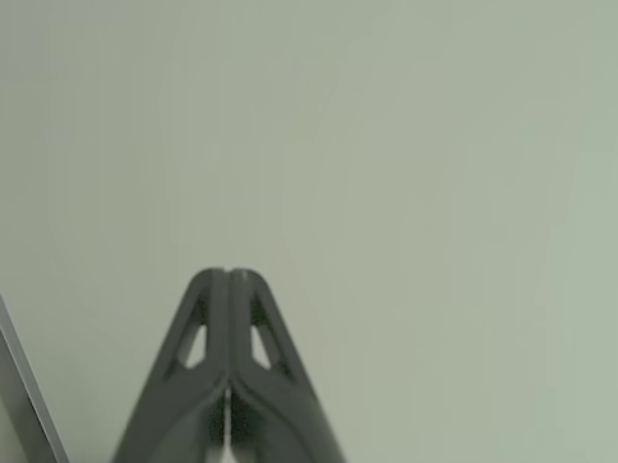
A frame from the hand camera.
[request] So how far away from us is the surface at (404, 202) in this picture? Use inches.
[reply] 25.6 in
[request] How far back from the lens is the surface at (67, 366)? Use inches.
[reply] 30.4 in
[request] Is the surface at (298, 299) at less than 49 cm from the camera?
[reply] no
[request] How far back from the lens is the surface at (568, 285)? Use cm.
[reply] 70.6 cm
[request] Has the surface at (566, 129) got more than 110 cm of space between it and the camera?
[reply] no
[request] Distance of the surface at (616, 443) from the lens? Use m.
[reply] 0.835 m
